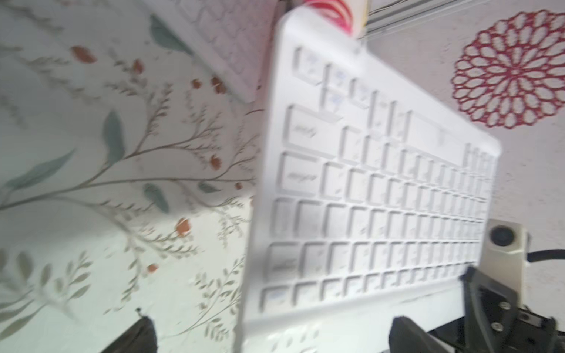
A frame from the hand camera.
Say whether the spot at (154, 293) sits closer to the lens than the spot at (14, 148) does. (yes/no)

No.

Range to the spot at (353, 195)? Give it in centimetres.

12

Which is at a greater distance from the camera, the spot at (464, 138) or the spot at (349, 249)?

spot at (464, 138)

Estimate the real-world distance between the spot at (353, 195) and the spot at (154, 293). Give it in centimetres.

13

